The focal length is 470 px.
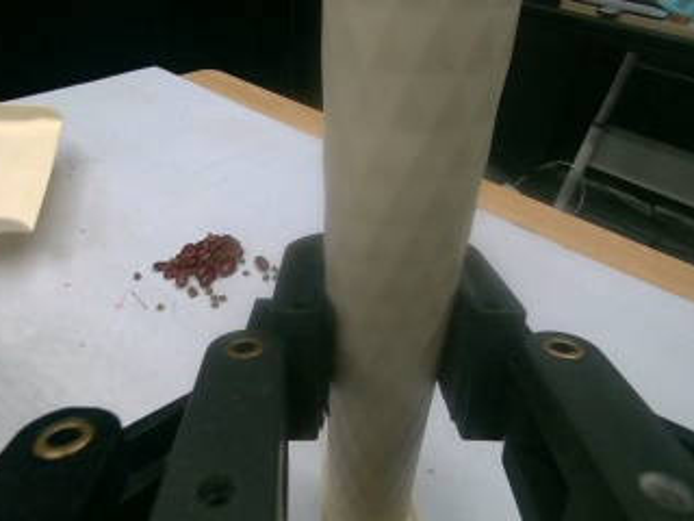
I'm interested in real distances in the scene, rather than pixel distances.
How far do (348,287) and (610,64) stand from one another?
1654 mm

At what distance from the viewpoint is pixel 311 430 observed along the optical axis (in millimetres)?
85

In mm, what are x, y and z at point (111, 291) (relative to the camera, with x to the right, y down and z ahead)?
(-162, 22, 321)

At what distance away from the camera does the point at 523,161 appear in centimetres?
178.0

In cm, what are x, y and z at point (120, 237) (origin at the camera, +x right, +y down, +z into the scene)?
(-17.8, -1.8, 36.6)

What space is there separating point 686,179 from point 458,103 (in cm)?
169.3

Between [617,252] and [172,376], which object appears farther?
[617,252]

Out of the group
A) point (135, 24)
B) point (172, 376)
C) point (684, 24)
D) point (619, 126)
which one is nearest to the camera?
point (172, 376)

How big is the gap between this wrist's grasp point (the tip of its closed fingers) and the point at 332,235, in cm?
3.7

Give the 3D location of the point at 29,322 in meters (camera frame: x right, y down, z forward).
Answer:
(-0.202, 0.039, 0.293)

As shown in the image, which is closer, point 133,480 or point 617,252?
point 133,480

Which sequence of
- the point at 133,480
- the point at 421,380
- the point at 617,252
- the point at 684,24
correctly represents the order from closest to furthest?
the point at 133,480, the point at 421,380, the point at 617,252, the point at 684,24

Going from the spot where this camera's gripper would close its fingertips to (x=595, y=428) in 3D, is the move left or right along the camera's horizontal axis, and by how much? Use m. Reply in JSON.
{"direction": "right", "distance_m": 0.023}

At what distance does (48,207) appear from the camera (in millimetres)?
386

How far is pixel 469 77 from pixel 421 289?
0.03 metres

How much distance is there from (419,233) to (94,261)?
33.5 centimetres

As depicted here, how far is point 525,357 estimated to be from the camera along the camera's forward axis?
0.07 meters

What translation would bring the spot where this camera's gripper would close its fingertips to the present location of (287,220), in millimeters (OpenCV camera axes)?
(-59, -43, 295)

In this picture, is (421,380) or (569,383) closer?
(569,383)

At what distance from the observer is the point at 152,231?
1.237 ft

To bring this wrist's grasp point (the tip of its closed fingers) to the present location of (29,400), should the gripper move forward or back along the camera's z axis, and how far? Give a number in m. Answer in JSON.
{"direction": "forward", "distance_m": 0.140}

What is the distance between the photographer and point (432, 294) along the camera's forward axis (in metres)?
0.08

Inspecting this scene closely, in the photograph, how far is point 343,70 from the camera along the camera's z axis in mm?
63

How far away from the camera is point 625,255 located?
45.7 centimetres

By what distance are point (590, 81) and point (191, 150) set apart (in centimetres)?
142.4

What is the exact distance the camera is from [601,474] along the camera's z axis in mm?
50
